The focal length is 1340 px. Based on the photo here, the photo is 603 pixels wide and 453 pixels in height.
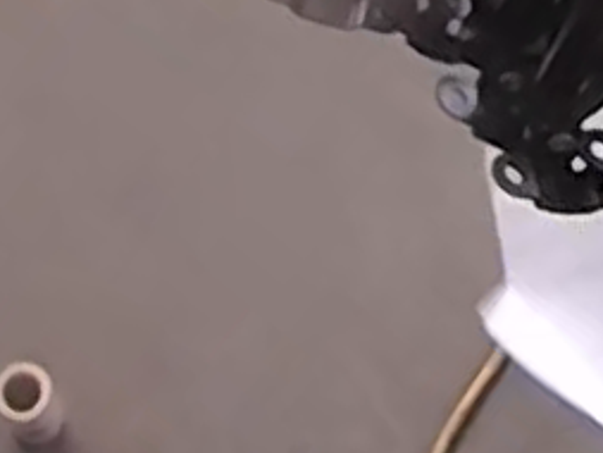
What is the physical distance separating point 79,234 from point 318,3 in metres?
0.662

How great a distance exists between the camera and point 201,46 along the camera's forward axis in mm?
1043

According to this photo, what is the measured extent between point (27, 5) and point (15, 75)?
0.073 metres

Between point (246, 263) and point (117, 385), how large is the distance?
0.125m

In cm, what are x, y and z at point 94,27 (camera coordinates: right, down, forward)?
(-16.1, -15.5, 103.3)

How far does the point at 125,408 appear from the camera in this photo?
906mm

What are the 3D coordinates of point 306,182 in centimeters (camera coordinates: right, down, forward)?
(0.3, -3.2, 97.6)

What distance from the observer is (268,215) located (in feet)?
3.158

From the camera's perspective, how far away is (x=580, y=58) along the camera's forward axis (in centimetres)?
27.0

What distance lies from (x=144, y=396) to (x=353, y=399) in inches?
5.59

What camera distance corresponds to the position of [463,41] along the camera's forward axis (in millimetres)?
297

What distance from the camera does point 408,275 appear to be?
938 millimetres

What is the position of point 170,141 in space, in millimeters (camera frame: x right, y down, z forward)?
(-97, -63, 984)

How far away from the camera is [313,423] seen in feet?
2.962

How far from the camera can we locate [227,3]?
1.068 m

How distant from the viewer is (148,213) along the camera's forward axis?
954mm
